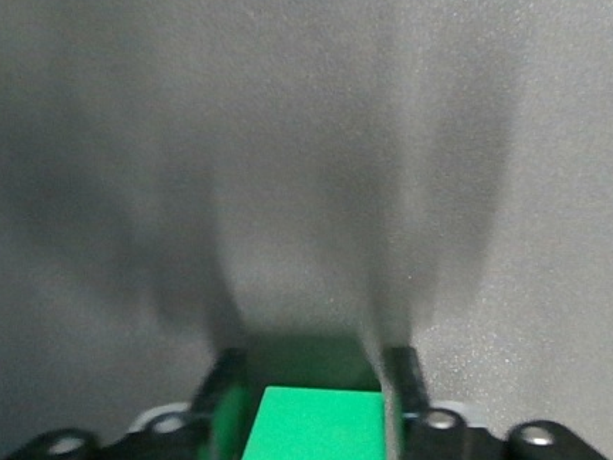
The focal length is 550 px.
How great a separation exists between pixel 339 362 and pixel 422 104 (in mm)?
78

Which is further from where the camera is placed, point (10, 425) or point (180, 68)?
point (10, 425)

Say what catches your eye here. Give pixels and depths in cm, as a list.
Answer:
- green cube [317, 457]: 12.6 cm

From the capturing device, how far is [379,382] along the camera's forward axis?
0.163 meters

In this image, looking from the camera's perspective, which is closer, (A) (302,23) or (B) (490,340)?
(A) (302,23)

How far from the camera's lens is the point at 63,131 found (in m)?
0.150

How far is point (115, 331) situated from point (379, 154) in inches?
3.61

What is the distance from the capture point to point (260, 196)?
0.493ft

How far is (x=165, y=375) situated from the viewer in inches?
6.65

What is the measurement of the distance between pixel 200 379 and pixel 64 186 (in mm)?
67

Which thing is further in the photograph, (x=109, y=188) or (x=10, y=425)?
(x=10, y=425)

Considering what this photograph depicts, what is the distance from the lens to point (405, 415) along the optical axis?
0.125 meters

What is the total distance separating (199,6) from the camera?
13.7 centimetres

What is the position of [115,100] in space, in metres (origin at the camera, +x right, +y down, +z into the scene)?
(-0.050, -0.034, 0.146)

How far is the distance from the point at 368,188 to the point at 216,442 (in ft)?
0.237

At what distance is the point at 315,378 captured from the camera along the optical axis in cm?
16.5

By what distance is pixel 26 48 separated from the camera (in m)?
0.145

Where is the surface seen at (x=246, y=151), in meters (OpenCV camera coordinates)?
(-0.016, -0.021, 0.147)
